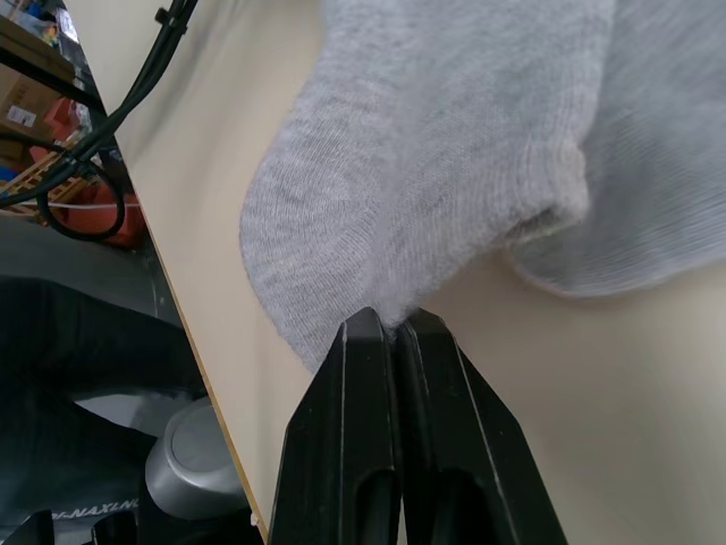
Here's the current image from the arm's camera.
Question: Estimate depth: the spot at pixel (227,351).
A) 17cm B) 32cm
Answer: A

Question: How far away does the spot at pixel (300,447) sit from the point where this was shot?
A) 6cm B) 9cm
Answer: A

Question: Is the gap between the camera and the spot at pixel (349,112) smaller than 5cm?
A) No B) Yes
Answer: A

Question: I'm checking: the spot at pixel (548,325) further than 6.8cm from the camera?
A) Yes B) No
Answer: A

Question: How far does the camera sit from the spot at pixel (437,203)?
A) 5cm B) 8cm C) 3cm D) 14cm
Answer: B

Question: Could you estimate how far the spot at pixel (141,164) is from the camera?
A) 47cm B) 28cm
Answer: B

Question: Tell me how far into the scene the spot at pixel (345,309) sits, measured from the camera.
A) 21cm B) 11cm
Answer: B

